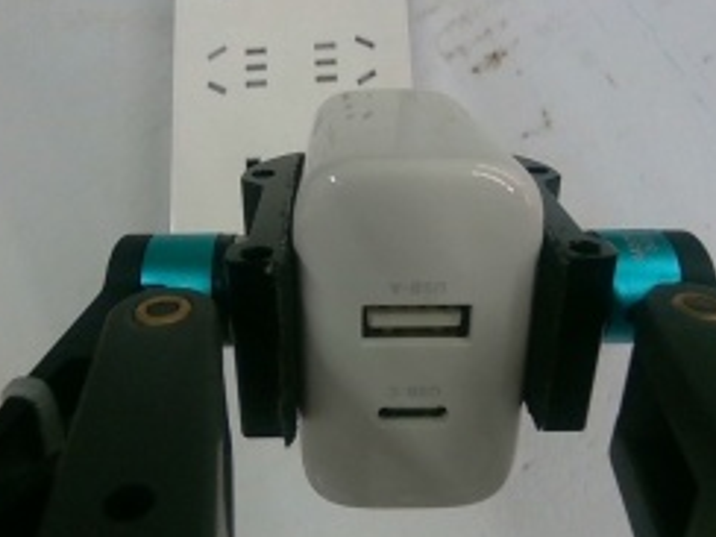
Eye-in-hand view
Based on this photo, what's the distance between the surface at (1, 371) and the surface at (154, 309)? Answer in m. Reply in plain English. As the crow flies, the surface at (1, 371) to the surface at (154, 309) is 0.201 m.
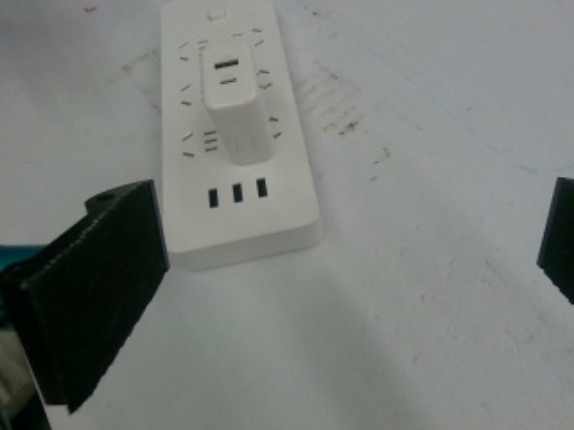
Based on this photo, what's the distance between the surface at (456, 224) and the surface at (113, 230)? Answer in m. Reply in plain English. As the crow flies, the surface at (456, 224) to the surface at (113, 230) is 0.203 m.
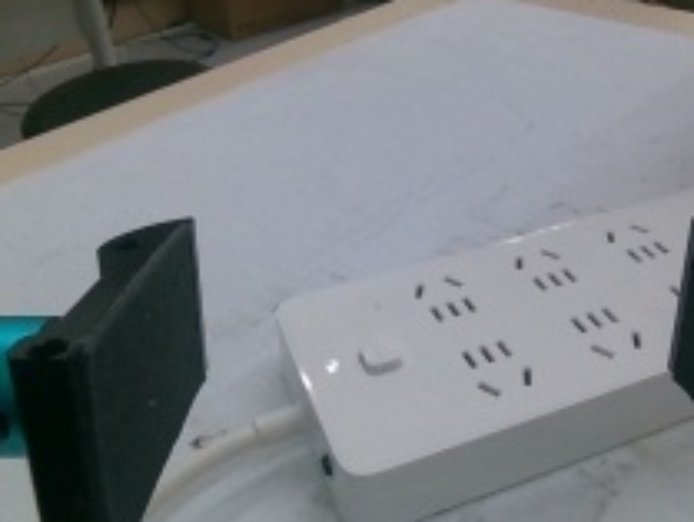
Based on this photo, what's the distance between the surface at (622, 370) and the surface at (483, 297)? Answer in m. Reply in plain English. As the crow flies, the surface at (622, 370) to the surface at (483, 297) is 0.056 m.
